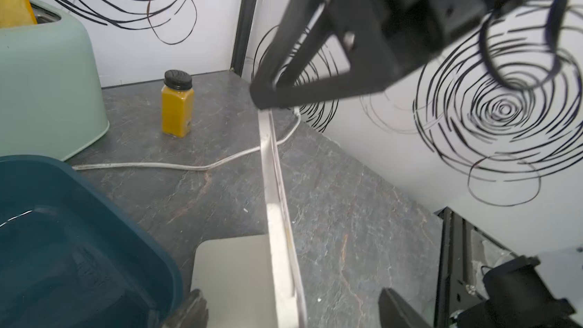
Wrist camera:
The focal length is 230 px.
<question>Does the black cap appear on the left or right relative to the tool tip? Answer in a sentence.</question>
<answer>To grasp the black cap, the jaws have to slide left.</answer>
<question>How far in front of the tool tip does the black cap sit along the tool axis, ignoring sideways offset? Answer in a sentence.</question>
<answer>The approach-axis offset between the TCP and the black cap is 13.3 inches.</answer>
